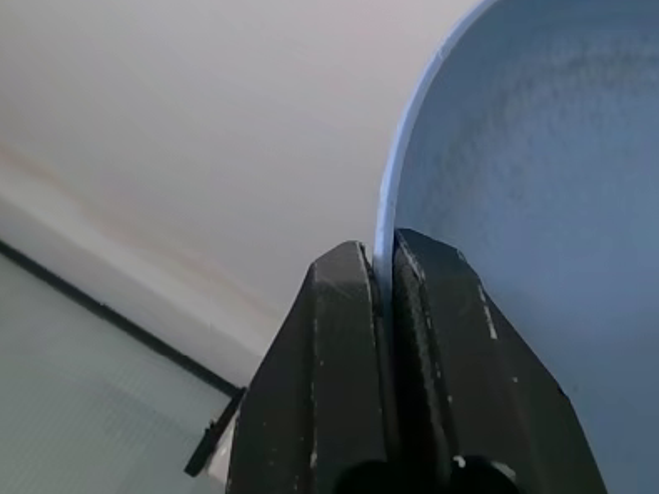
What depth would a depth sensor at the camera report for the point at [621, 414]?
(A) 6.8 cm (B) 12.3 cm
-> (B) 12.3 cm
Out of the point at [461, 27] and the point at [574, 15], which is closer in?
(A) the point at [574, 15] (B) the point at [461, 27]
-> (B) the point at [461, 27]
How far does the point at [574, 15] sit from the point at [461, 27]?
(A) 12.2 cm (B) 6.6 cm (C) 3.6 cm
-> (C) 3.6 cm
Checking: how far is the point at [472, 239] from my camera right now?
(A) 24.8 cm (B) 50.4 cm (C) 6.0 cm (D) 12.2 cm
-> (D) 12.2 cm
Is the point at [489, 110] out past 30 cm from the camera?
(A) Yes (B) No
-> (B) No
